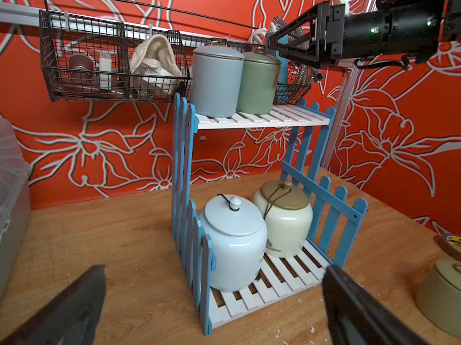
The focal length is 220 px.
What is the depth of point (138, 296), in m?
0.362
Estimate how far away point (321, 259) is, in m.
0.453
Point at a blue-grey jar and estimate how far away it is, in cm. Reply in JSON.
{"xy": [217, 61], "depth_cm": 29.9}
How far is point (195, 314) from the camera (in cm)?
34.7
